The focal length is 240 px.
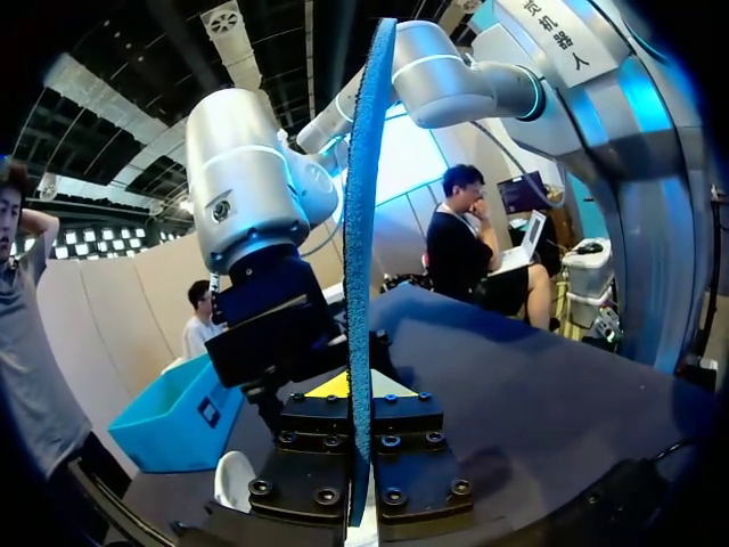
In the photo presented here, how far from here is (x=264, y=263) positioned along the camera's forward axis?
16.7cm

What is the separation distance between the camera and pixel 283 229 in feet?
0.555

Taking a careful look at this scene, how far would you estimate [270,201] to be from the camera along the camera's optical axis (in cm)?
15.8

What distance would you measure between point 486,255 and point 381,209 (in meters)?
1.168

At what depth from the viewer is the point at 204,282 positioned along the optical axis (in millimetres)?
1504

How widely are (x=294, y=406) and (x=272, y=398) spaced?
0.131 meters

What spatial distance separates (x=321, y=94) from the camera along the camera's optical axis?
3.722 metres

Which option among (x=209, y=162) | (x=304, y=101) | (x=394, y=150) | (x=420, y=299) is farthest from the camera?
(x=304, y=101)

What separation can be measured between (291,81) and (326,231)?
331.6cm

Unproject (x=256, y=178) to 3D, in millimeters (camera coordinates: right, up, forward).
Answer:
(-79, 75, 156)

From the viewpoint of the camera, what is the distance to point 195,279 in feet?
7.191

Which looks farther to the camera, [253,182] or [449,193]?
[449,193]

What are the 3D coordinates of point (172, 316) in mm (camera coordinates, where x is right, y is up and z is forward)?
(-1966, -387, 1903)

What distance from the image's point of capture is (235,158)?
0.495 ft

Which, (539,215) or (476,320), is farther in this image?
(539,215)

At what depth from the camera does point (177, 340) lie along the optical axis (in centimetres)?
188.2

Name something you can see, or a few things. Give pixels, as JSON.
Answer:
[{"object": "insole", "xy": [367, 228]}]

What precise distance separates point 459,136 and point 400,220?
1243mm
